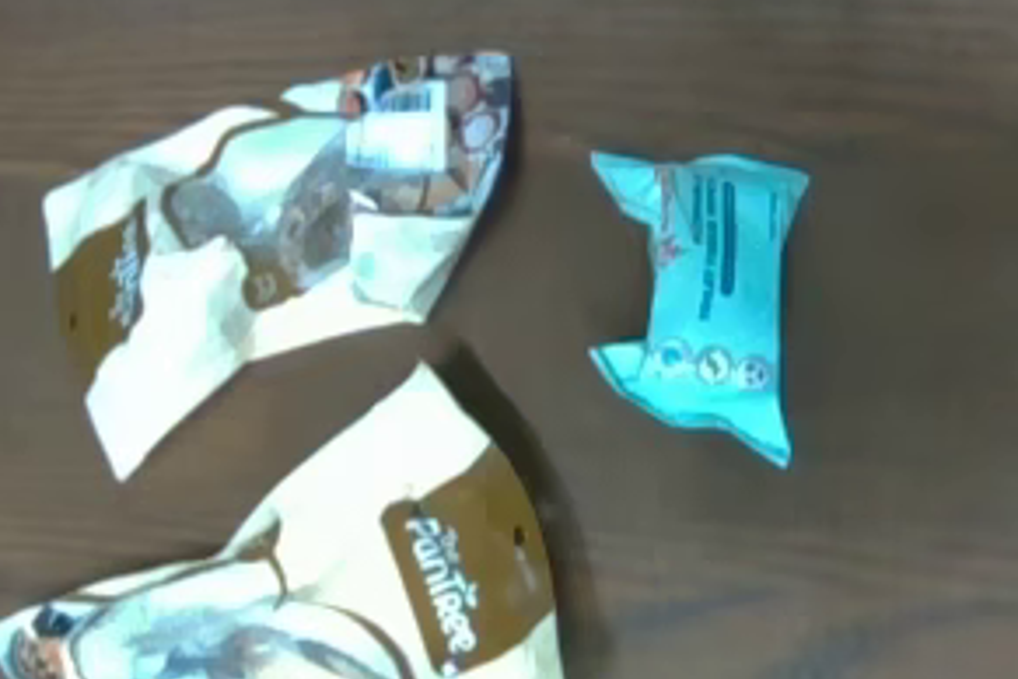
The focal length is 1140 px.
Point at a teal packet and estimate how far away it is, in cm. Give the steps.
Location: (694, 372)
Edge pixels: (683, 429), (700, 157)
Apparent size = sqrt((700 - 683)**2 + (429 - 157)**2) = 273 px
Actual size ~ 10.6 cm
Depth = focal length * actual size / apparent size = 1140 * 10.6 / 273 = 44.3 cm
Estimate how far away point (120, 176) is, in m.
0.51
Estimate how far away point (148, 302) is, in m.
0.46
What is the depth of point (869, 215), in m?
0.45
